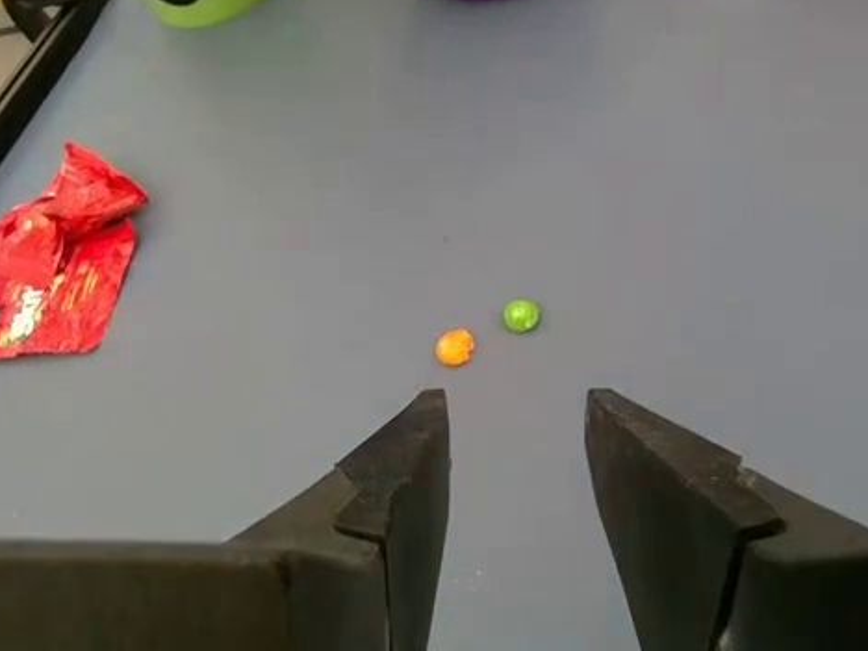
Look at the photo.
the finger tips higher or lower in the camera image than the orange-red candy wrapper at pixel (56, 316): Lower.
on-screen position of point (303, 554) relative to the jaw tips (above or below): Below.
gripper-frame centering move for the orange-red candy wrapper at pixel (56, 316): Left by 23 centimetres, down by 5 centimetres.
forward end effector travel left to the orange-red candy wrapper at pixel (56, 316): 20 centimetres.
